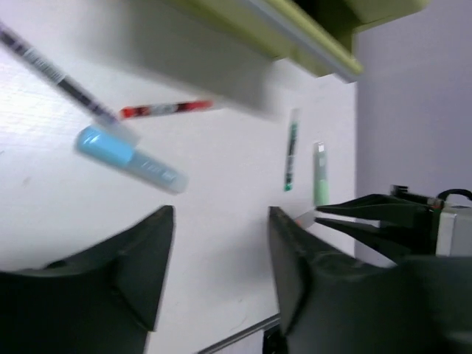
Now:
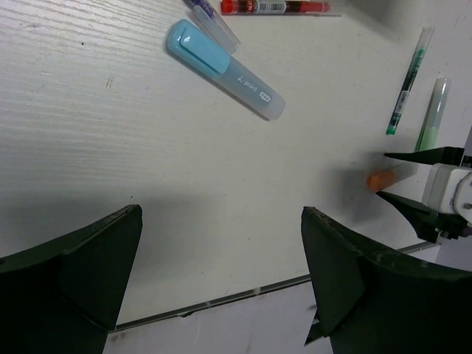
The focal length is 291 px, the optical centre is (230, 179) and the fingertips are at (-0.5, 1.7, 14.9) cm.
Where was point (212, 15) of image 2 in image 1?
[113, 121]
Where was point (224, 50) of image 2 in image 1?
[127, 145]
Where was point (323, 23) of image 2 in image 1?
[209, 115]
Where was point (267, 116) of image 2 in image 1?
[175, 189]
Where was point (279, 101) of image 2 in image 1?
[183, 177]
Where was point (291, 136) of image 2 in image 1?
[199, 203]
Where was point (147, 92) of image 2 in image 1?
[62, 184]
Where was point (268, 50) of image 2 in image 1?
[166, 140]
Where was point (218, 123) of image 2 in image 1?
[130, 202]
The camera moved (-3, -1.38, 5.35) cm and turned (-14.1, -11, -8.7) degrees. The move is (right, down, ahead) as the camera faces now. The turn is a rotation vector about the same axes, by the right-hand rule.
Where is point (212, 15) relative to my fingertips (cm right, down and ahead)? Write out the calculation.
Same point in image 1: (113, 121)
Lens distortion: small
With the camera's turn undone = (113, 121) rotated by (14.1, 11, 8.7) degrees = (182, 33)
Disparity in x = 182 - 212 = -30 px
Pixels from centre = 182 - 230 = -48 px
Depth = (focal length * move right - pixels from centre * move ahead) / disparity = (291 * (-3) - (-48) * 5.35) / (-30) = (-873 - (-256.8)) / (-30) = -616.2 / (-30) = 20.5 cm
Right of the camera ≈ -1.3 cm
Down from the camera ≈ -11.7 cm
Offset = (right, down, depth) - fingertips = (-1.3, -11.7, 20.5) - (-0.5, 1.7, 14.9) = (-0.8, -13.4, 5.6) cm
Between the fingers? no
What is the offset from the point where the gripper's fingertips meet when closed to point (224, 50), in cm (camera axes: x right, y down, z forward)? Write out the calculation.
Same point in image 1: (127, 145)
Lens distortion: small
With the camera's turn undone = (127, 145) rotated by (14.1, 11, 8.7) degrees = (194, 61)
Disparity in x = 194 - 224 = -30 px
Pixels from centre = 194 - 230 = -36 px
Depth = (focal length * move right - pixels from centre * move ahead) / disparity = (291 * (-3) - (-36) * 5.35) / (-30) = (-873 - (-192.6)) / (-30) = -680.4 / (-30) = 22.7 cm
Right of the camera = (x - centre x) * depth / focal length = (224 - 230) * 22.7 / 291 = -0.5 cm
Down from the camera = (y - centre y) * depth / focal length = (50 - 179) * 22.7 / 291 = -10.1 cm
Offset = (right, down, depth) - fingertips = (-0.5, -10.1, 22.7) - (-0.5, 1.7, 14.9) = (0.0, -11.8, 7.8) cm
Between the fingers? no
